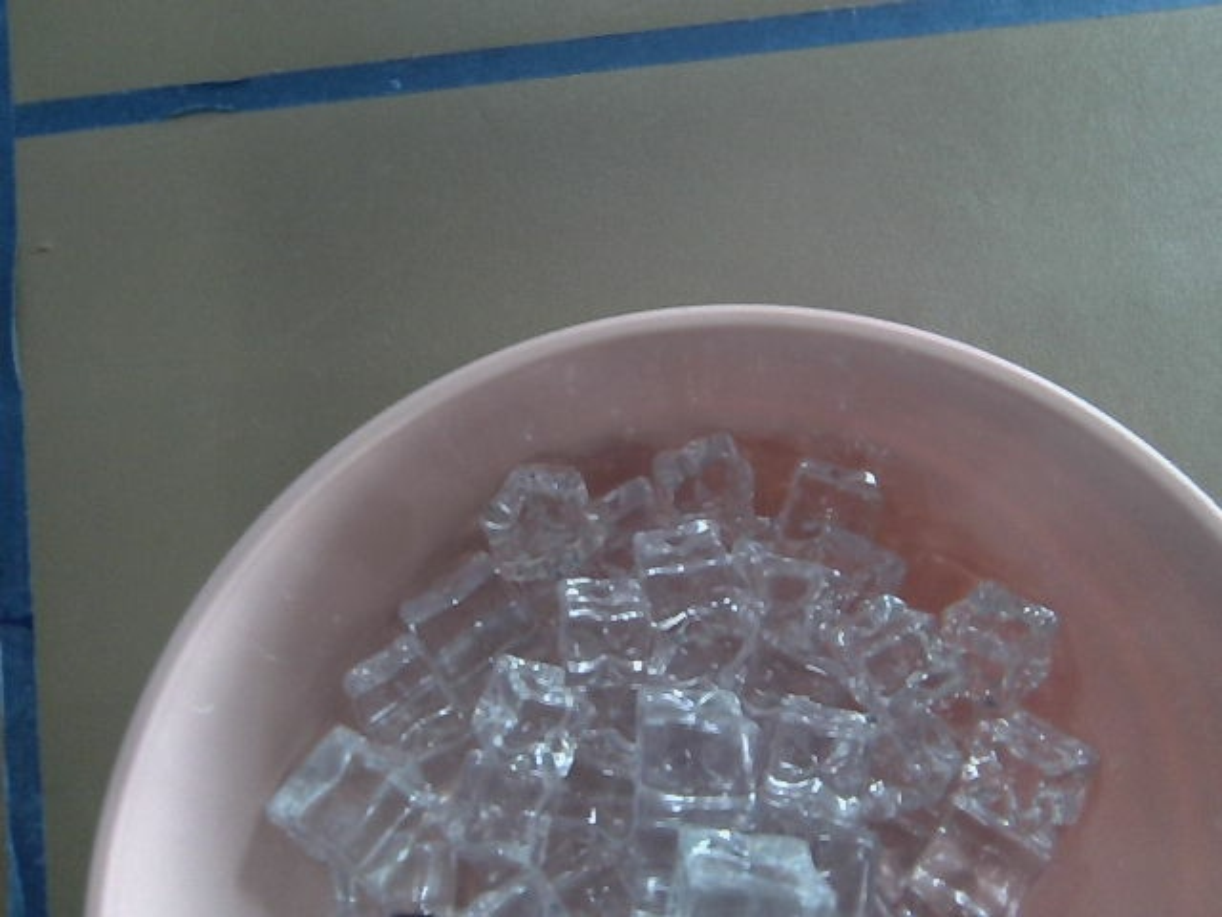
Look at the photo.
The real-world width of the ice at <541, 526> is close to 2 cm.
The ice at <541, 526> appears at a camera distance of 19 cm.
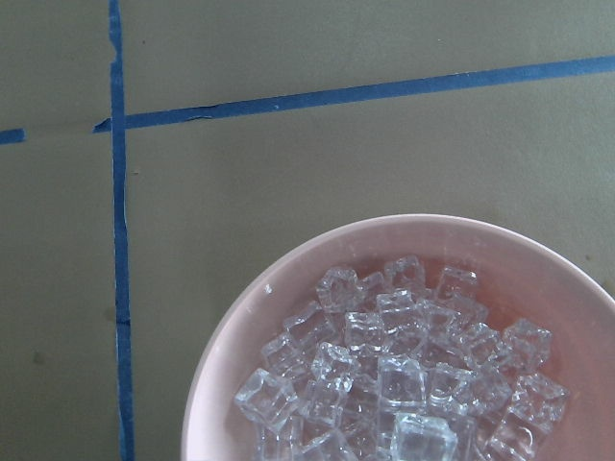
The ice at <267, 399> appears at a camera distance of 24 cm.
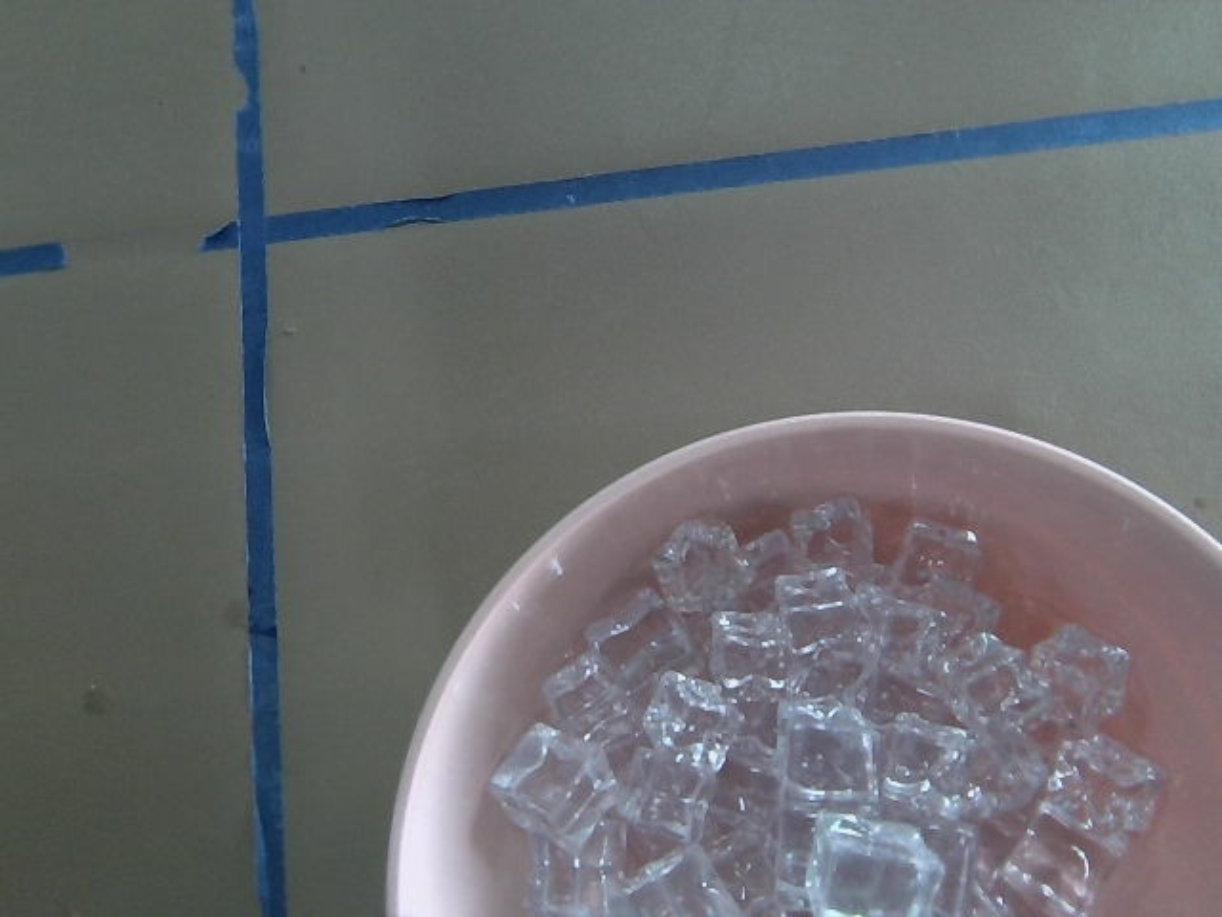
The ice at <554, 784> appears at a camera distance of 24 cm.
